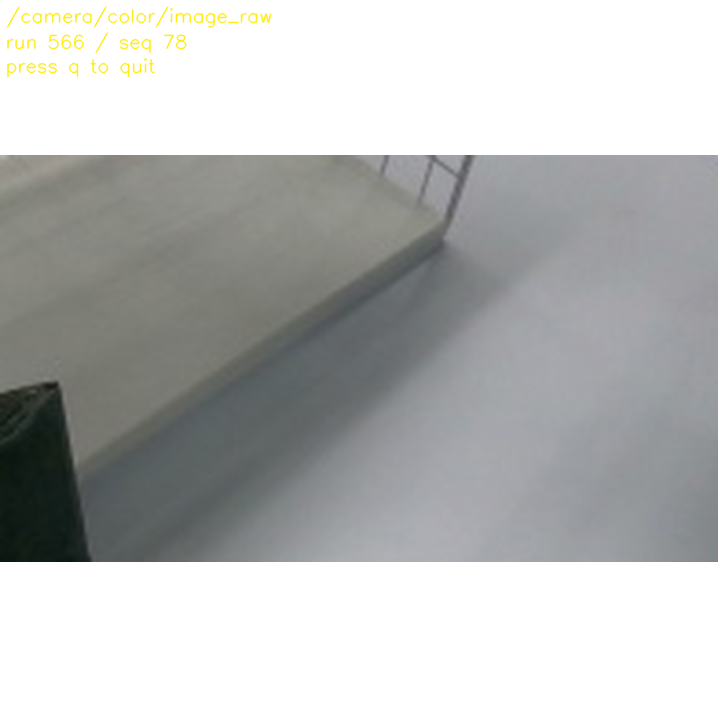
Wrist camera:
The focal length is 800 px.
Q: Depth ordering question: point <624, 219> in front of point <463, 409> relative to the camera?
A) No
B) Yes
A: A
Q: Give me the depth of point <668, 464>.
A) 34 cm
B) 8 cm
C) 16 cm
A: A
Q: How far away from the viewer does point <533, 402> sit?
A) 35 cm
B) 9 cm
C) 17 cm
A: A
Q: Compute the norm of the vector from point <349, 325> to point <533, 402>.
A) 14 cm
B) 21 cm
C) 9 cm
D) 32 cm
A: C
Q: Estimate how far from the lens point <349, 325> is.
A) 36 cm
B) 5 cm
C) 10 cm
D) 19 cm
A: A
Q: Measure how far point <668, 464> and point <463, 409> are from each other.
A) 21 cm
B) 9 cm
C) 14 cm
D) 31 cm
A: B
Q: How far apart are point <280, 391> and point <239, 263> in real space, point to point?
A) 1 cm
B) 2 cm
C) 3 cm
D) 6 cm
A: D
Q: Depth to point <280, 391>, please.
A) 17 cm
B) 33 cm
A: B
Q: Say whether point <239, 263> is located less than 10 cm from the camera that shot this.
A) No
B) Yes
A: A
